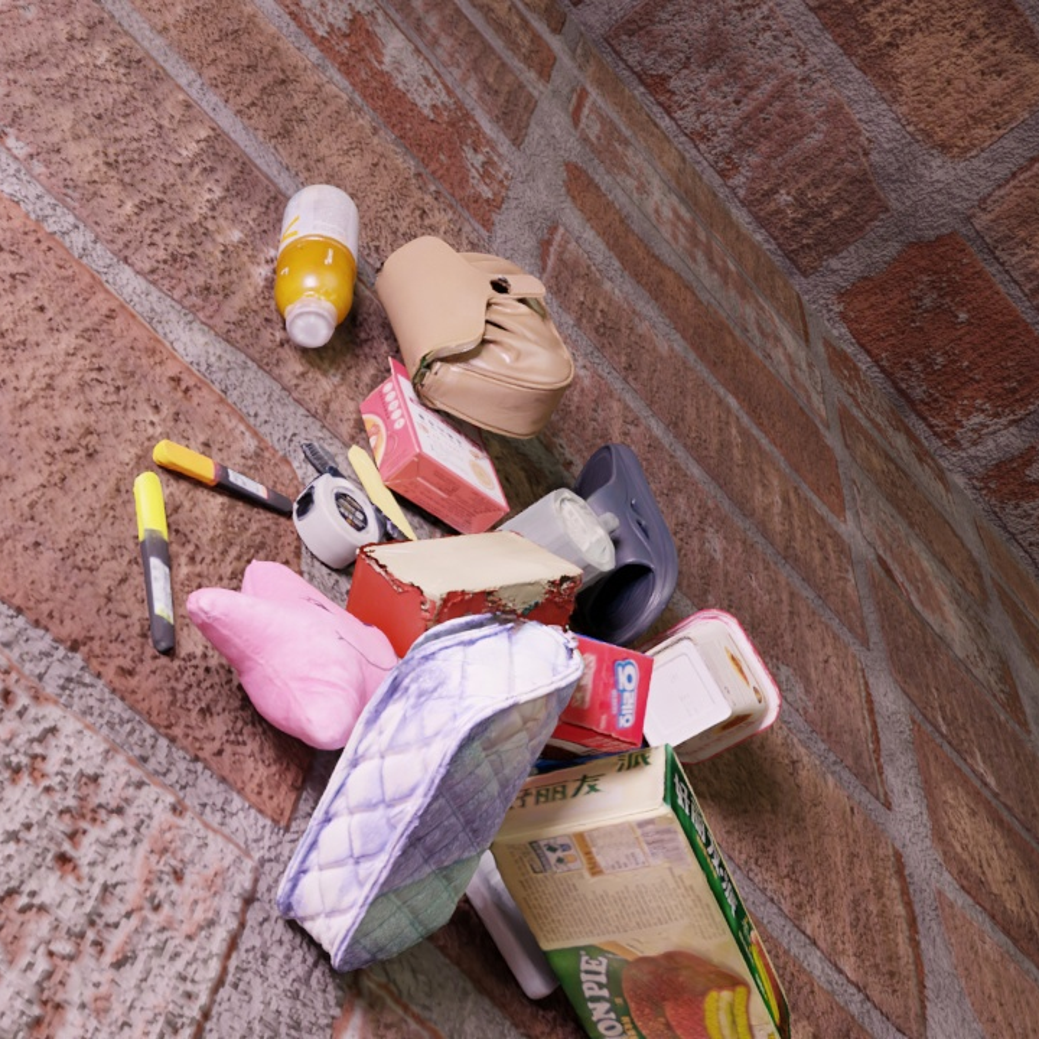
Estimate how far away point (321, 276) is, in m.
1.078
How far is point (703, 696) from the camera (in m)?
1.073
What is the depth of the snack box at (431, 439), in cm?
110.7
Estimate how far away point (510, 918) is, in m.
0.856
